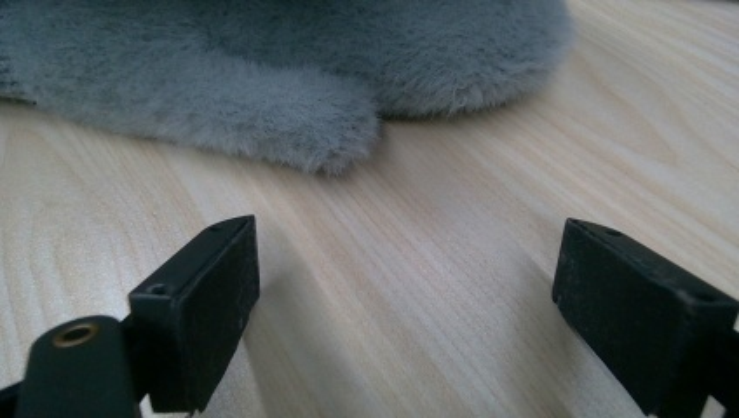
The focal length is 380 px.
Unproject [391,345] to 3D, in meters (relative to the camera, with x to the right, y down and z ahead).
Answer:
(0.006, 0.035, 0.096)

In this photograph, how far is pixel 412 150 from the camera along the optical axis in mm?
127

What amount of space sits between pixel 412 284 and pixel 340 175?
4.2 cm

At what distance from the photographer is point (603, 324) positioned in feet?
0.239

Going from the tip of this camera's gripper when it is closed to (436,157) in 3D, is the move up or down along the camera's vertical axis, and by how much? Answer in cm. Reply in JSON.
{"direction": "up", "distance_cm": 2.3}

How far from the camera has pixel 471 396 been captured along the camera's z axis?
0.091 m

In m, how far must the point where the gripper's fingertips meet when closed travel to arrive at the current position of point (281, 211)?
0.036

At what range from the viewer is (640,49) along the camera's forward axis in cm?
15.2

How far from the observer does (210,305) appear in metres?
0.064

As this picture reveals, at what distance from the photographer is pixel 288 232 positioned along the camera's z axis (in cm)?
11.2

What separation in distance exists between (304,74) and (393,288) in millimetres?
76

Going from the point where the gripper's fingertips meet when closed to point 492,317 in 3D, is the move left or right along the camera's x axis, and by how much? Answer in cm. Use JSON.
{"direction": "right", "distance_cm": 2.4}

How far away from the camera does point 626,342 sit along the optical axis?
0.221 ft

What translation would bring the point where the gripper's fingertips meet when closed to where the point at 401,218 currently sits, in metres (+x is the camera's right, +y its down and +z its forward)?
(0.001, -0.004, 0.002)

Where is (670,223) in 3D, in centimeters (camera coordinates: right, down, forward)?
(9.1, 0.5, 11.3)

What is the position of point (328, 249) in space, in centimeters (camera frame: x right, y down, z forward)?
(-1.2, 1.2, 10.9)

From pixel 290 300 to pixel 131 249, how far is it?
5.0 centimetres

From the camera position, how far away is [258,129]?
109 millimetres

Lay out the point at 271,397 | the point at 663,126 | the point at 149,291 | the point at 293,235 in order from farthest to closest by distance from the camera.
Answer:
the point at 663,126
the point at 293,235
the point at 271,397
the point at 149,291

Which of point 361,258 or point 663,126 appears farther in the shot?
point 663,126

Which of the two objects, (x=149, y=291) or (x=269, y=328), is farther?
(x=269, y=328)

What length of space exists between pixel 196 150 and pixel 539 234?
0.113 m

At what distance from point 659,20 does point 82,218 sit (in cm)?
23.2

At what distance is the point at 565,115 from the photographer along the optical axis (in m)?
0.134

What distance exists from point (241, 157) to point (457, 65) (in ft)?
0.256

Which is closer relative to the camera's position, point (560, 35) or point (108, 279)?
point (108, 279)

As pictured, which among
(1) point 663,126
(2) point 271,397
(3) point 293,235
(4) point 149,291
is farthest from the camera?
(1) point 663,126
